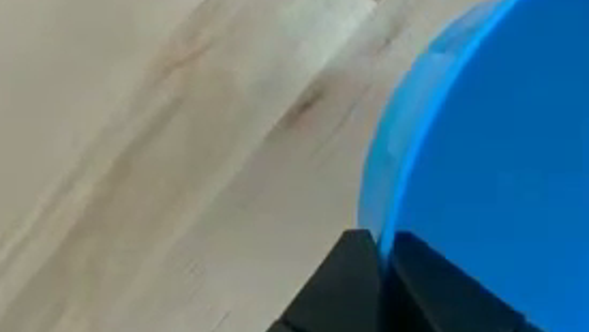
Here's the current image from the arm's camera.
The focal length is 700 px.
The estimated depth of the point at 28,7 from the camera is 21.5 centimeters.
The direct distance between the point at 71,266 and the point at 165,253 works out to 3.0 centimeters.
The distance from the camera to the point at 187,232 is 22.9 centimeters.
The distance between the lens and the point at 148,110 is 22.5 centimeters.
